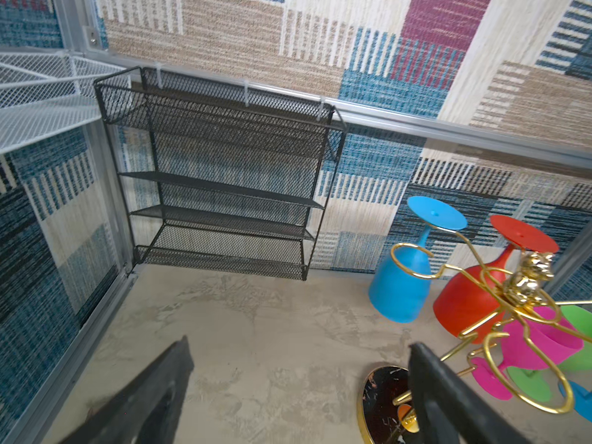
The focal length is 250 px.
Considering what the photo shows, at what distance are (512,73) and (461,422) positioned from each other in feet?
2.05

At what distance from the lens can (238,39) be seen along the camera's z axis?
0.41 metres

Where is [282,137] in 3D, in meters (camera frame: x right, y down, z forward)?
(-0.026, -0.150, 0.464)

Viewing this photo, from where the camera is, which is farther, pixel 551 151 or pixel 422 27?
pixel 551 151

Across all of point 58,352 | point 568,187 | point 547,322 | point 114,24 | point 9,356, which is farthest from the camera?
point 568,187

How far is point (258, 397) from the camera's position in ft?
1.33

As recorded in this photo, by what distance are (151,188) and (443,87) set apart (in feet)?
2.02

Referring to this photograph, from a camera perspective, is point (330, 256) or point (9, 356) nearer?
point (9, 356)

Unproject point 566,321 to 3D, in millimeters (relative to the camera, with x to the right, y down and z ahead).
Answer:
(452, 154, 416)

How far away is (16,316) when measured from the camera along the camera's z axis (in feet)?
1.15

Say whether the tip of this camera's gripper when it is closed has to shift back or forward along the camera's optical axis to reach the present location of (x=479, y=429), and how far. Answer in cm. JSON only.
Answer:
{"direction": "back", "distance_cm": 3.7}

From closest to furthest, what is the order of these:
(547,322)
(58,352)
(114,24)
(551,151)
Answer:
1. (547,322)
2. (114,24)
3. (58,352)
4. (551,151)

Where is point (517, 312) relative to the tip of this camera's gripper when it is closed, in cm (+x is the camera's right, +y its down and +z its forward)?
(20.0, 2.8, 12.9)

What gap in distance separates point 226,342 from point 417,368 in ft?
1.46

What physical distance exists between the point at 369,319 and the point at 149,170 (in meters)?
0.56

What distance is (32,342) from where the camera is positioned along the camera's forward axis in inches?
15.15

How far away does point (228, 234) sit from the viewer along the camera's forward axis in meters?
0.59

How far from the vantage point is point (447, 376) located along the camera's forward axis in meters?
0.07

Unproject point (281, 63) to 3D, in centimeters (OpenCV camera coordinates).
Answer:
(-2.6, -26.3, 43.2)

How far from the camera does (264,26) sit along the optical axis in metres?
0.40

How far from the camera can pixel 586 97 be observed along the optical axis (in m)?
0.49

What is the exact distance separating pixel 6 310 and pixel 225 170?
37.5 centimetres

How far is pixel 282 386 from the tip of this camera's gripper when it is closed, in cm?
39.0

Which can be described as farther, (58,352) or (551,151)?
(551,151)

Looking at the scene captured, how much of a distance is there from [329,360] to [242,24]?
56.8 centimetres

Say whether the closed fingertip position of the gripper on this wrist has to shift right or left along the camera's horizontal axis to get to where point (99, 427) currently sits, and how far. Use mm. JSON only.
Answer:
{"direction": "left", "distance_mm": 46}

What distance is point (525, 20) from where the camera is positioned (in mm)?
415
